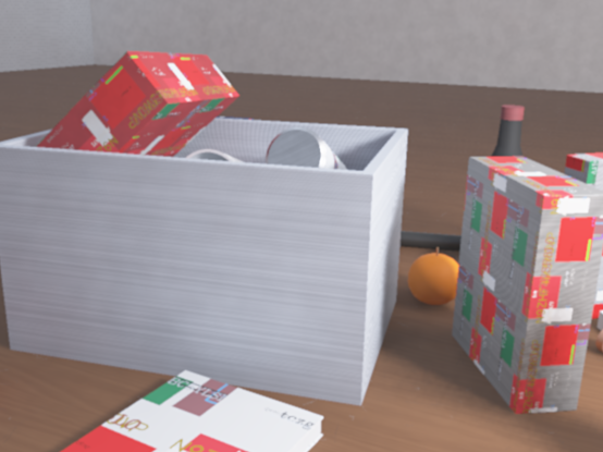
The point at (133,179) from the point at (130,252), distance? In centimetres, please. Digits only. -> 7.3
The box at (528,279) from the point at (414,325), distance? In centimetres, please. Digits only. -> 23.1
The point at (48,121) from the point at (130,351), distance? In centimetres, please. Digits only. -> 177.3
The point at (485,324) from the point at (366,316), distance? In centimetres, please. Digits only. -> 14.9
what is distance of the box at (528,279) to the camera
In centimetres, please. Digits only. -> 60.0
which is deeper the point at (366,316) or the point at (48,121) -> point at (48,121)
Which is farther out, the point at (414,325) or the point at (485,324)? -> point at (414,325)
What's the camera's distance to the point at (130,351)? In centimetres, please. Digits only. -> 68.8
